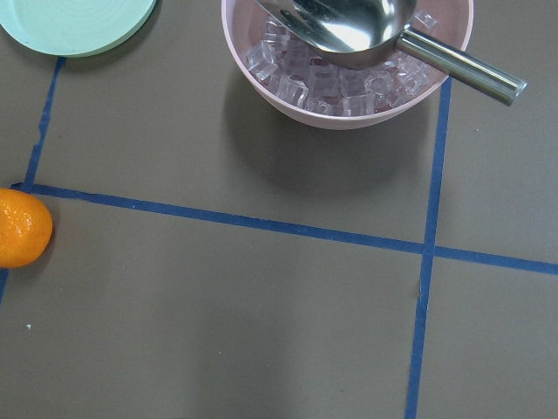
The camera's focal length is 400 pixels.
[request] What's the range from the camera to point (143,170), in m? Number only.
[reply] 0.407
[request] Estimate the distance between the camera and point (106,301). [m] Number only.
[reply] 0.387
[request] How much distance separates the camera from point (111,93), in m? Number only.
[reply] 0.422
[request] Along the viewing direction, how far away is point (151,45), in m? Number only.
[reply] 0.429
[request] How far does the camera sit from point (542,195), in m? Number only.
[reply] 0.387
[request] Next, the distance between point (294,134) and point (334,279). [m] Number only.
[reply] 0.149
